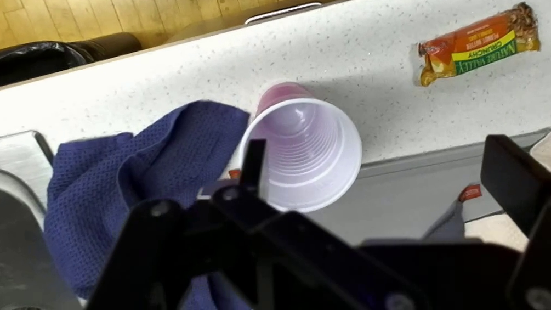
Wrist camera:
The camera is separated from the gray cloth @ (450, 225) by 45.0 cm.
